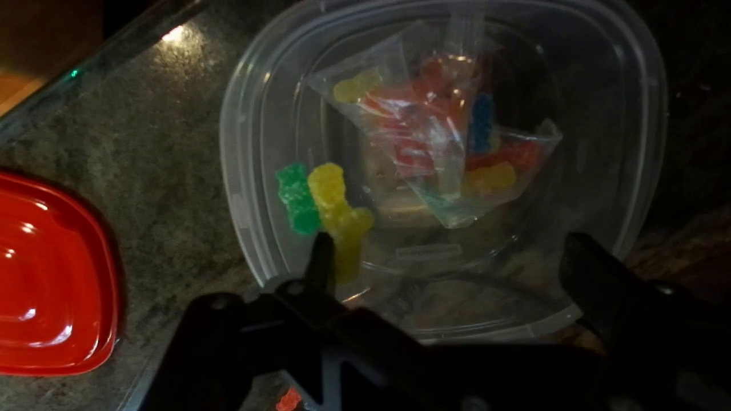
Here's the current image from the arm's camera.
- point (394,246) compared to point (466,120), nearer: point (466,120)
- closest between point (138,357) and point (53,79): point (53,79)
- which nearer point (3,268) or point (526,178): point (526,178)
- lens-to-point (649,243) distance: 0.280 metres
